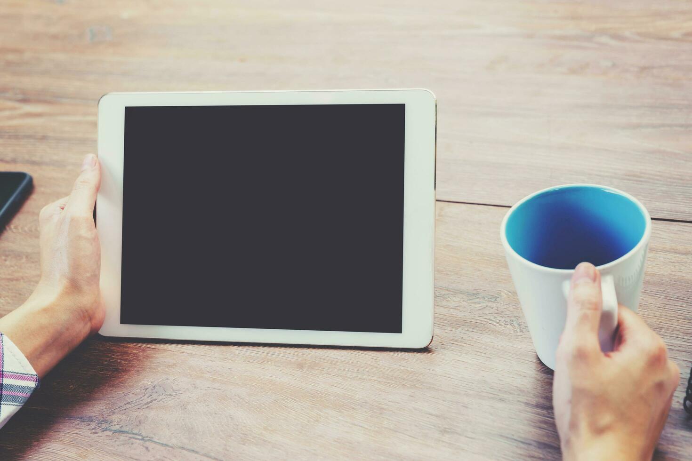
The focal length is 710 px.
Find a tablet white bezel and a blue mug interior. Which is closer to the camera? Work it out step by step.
Tablet white bezel: pixel (412, 216), depth ≈ 50.3 cm
Blue mug interior: pixel (575, 226), depth ≈ 45.5 cm
Comparison: 45.5 < 50.3
Closer: blue mug interior
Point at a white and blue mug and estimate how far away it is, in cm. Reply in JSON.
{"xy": [569, 244], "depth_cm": 46.6}
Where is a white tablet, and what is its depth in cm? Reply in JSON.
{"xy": [268, 217], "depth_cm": 51.0}
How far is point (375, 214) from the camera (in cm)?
50.4
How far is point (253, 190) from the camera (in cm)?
51.4
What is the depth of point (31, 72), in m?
0.681
